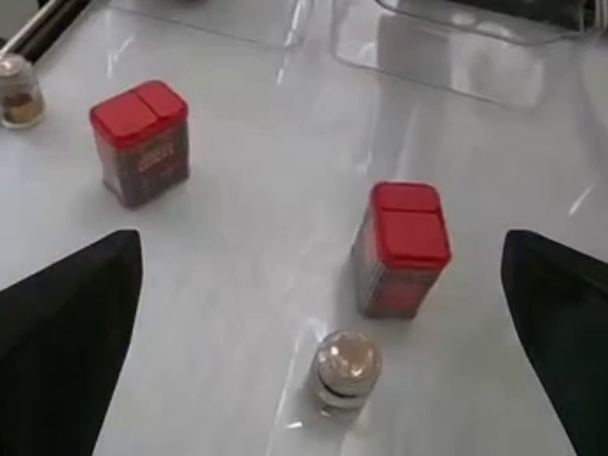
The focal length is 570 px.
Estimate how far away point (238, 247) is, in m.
0.447
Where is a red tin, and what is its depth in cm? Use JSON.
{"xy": [407, 247], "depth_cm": 36.2}
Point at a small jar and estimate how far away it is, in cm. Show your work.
Pixel: (346, 369)
Opposite edges: (337, 407), (354, 333)
Span in pixels = sqrt((354 - 337)**2 + (407 - 333)**2) = 76 px
Actual span ~ 4.8 cm
Distance from the camera = focal length * actual span / span in pixels = 570 * 4.8 / 76 = 36.0 cm
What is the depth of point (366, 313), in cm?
41.3
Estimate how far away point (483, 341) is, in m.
0.411
